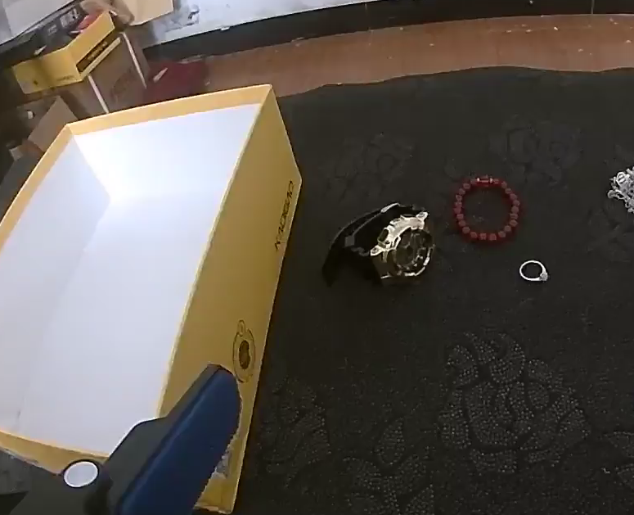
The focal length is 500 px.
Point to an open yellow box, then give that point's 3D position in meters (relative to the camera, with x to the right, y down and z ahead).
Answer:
[253,259], at (-0.046, 0.001, 0.357)

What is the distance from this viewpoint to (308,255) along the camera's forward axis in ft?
1.371

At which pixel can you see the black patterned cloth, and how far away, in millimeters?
(519, 431), 281 millimeters

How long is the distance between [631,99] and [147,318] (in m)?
0.535

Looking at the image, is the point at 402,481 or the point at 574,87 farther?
the point at 574,87

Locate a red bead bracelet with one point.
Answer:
(487, 210)

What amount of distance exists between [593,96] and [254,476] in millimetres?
490

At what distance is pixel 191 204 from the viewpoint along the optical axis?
0.494m

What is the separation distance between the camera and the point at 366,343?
352 mm

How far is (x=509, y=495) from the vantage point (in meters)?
0.258

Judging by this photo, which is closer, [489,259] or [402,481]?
[402,481]

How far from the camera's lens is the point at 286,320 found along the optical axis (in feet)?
1.254

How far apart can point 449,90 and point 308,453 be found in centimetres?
40.8

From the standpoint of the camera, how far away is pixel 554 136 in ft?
1.429

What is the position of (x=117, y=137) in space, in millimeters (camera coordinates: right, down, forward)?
(-206, -114, 468)

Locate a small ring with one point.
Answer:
[532,273]

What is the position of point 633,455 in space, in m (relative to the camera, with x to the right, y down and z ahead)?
(0.184, 0.127, 0.244)

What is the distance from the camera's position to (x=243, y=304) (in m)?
0.337

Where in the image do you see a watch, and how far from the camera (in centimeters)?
(400, 244), 35.5 centimeters

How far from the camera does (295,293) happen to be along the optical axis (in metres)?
0.396

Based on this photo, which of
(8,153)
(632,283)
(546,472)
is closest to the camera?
(546,472)

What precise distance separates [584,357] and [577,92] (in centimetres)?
32.5
